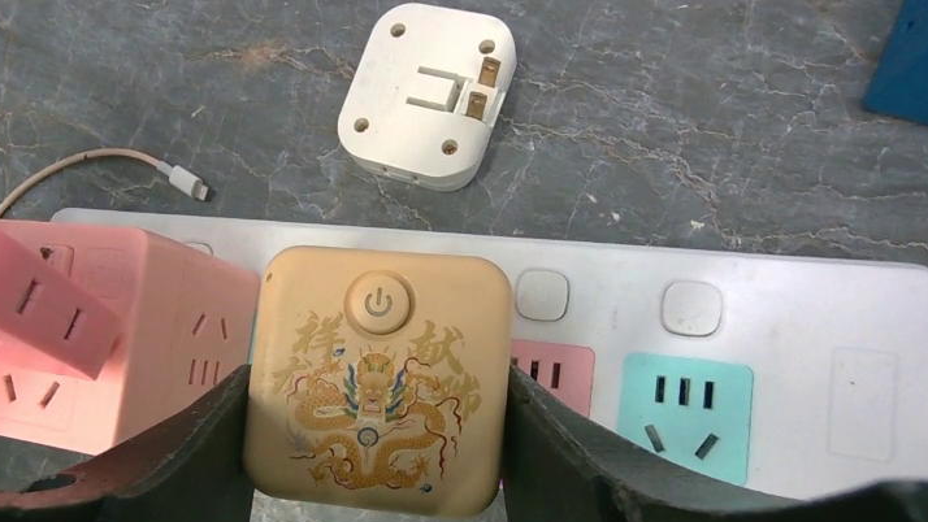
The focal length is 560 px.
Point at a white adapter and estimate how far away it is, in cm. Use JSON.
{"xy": [436, 68], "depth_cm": 20.8}
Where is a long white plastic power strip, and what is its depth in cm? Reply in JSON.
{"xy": [827, 323], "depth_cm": 17.0}
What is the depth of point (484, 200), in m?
0.212
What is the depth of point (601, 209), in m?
0.200
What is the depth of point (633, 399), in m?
0.176
